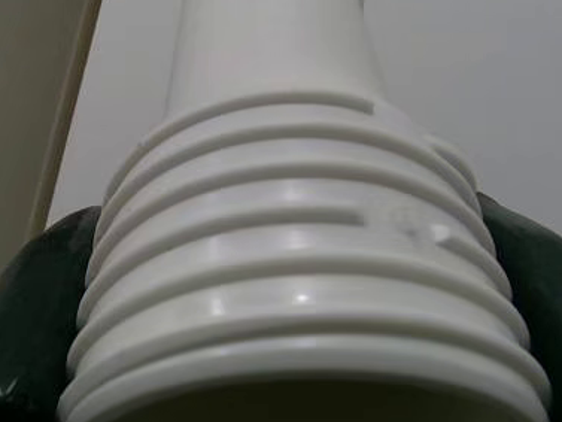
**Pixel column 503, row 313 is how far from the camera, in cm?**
6.0

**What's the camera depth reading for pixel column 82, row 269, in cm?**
7.1

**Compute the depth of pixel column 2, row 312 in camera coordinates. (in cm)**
6.4

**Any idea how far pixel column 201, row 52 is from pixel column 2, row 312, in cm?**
4.1

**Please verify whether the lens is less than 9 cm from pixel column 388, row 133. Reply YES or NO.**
YES

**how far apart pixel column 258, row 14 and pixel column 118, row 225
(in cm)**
3.6

